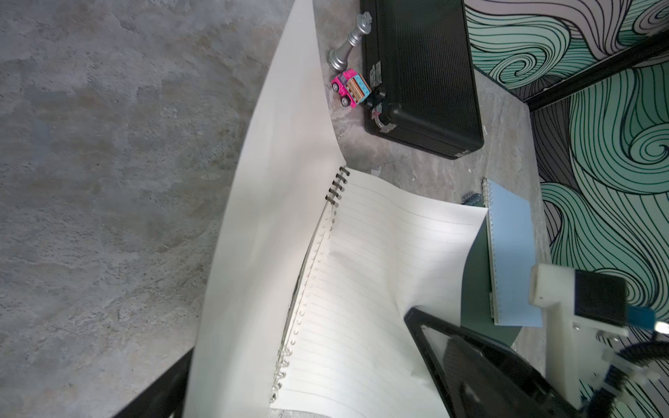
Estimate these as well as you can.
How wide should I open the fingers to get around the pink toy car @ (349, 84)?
0.036 m.
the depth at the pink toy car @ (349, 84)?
0.315 m.
